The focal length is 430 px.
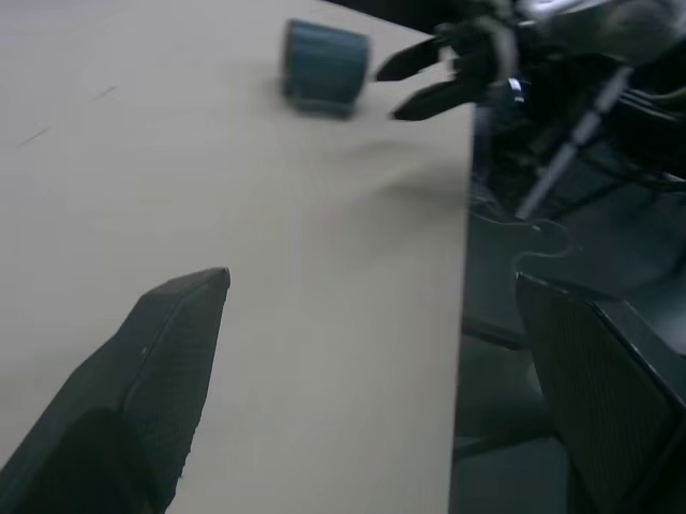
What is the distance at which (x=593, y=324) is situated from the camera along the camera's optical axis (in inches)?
2.83

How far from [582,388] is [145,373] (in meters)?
0.072

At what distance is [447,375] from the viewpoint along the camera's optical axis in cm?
29.7

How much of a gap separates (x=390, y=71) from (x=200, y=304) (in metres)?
0.434

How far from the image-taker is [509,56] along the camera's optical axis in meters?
0.370

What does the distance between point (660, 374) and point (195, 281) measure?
0.080 meters

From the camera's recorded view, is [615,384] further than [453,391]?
No

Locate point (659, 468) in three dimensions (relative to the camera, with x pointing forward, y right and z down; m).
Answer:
(0.060, 0.045, 0.030)

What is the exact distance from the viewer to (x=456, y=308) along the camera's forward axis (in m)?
0.339

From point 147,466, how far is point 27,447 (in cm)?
1.6

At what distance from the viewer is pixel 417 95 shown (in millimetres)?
402

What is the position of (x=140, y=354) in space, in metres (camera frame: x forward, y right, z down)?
(0.062, -0.030, 0.014)

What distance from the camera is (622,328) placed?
0.225 ft

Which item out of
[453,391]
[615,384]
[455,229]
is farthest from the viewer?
[455,229]

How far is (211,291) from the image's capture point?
8.9cm

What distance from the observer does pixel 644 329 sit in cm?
6.9

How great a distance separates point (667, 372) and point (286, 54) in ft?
1.599

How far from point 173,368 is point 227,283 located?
37 mm

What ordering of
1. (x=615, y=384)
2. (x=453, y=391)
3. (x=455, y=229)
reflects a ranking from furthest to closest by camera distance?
(x=455, y=229) > (x=453, y=391) > (x=615, y=384)

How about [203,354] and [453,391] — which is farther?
[453,391]

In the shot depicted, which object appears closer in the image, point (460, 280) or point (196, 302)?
point (196, 302)

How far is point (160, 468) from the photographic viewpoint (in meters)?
0.065

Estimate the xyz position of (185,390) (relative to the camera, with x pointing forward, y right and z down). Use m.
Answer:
(0.073, -0.027, 0.023)
